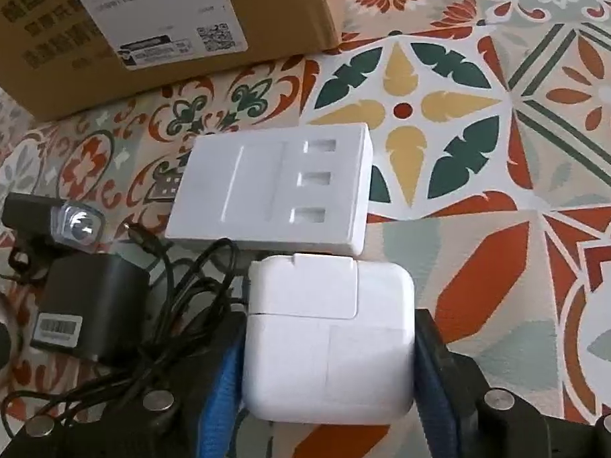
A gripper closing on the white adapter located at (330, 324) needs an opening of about 4 cm.
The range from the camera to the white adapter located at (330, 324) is 10 cm.
